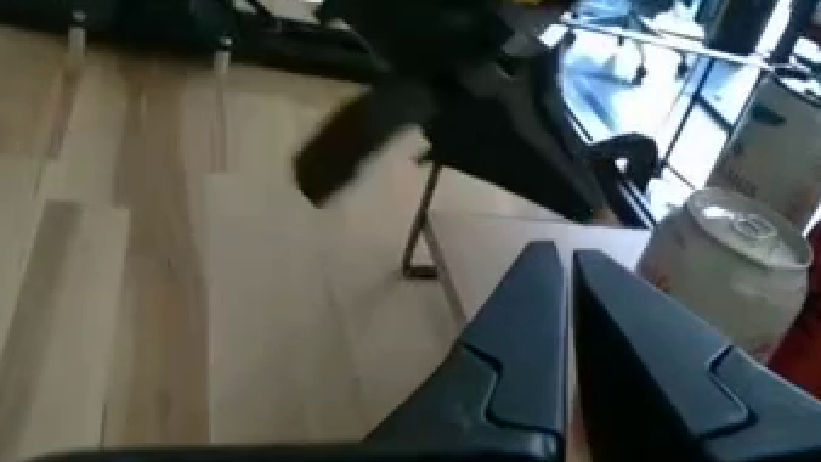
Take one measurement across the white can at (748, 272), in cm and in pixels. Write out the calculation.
Real span ≈ 5.9 cm
Edge pixels: (670, 216), (798, 309)
Apparent span = √((798 - 670)² + (309 - 216)²) = 158 px
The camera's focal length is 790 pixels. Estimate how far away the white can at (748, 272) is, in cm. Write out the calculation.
Distance from the camera = focal length · real span / apparent span = 790 · 5.9 / 158 = 29.5 cm
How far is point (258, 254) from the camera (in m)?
0.465
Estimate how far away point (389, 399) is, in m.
0.401
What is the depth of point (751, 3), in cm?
367.3
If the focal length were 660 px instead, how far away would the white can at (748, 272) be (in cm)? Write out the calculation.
Distance from the camera = focal length · real span / apparent span = 660 · 5.9 / 158 = 24.6 cm
